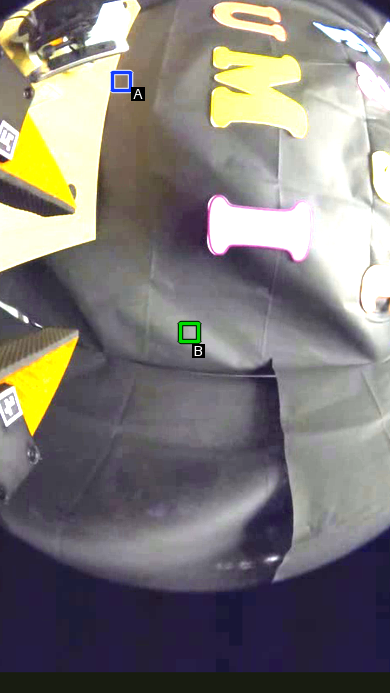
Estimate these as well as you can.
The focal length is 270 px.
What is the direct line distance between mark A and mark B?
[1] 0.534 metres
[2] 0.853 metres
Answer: 2
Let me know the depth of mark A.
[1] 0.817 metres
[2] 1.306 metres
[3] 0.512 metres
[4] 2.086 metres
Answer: 3
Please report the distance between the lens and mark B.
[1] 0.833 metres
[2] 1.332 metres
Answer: 1
